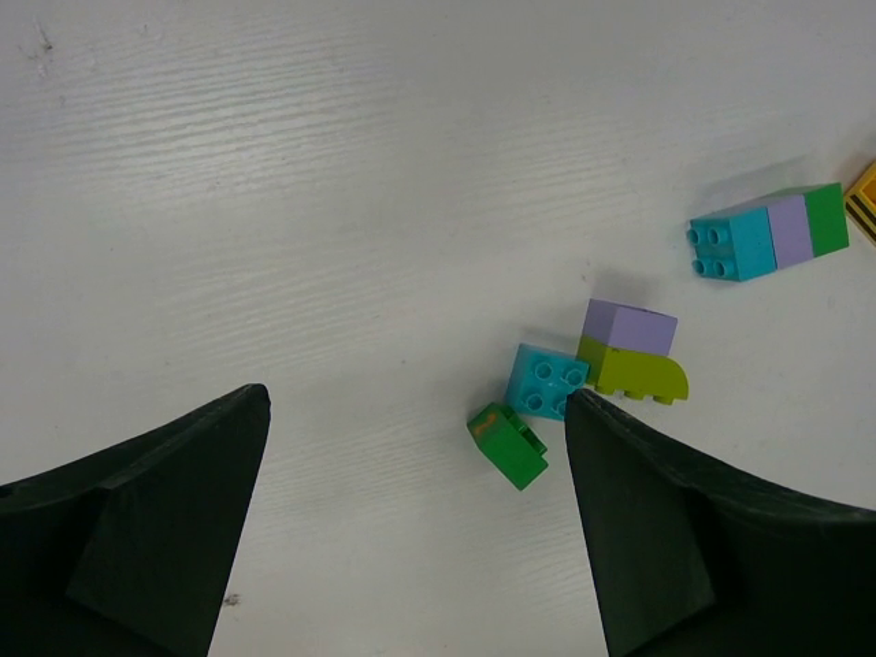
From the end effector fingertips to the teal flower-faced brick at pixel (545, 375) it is 4.8in.
